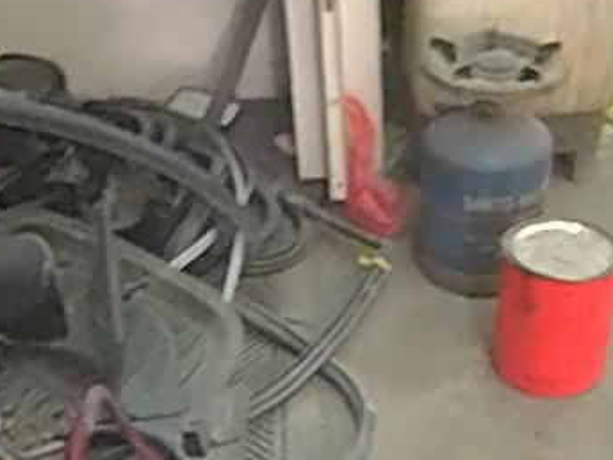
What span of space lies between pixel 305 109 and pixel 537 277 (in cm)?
57.1

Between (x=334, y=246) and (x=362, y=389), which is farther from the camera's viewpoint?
(x=334, y=246)

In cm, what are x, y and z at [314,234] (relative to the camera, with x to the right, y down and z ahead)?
(1.4, 0.8, 181.8)

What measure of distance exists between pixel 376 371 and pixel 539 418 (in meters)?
0.235

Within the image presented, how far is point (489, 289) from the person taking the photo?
1.703m

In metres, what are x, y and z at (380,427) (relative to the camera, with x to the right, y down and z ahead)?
(0.099, 0.264, 1.419)

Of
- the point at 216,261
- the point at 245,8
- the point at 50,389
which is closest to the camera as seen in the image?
the point at 50,389

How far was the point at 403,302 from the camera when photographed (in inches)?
65.00

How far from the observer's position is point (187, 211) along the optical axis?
1.713 m

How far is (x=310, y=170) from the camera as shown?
1873 millimetres

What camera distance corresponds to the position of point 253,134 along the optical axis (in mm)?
2109

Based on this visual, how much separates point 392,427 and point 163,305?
1.217 feet

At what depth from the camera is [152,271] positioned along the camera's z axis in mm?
1515

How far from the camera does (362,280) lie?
1.713 metres

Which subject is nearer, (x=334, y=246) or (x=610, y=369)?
(x=610, y=369)

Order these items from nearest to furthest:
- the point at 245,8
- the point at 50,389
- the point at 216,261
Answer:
the point at 50,389 → the point at 216,261 → the point at 245,8

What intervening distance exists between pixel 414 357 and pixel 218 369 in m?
0.286

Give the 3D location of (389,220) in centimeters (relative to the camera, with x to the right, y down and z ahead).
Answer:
(14.4, -1.7, 184.9)

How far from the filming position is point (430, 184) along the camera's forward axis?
1.647 meters

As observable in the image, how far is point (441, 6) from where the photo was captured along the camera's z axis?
5.707 ft

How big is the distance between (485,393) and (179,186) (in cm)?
59.4

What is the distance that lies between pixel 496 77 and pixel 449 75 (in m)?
0.069

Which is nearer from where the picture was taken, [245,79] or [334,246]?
[334,246]
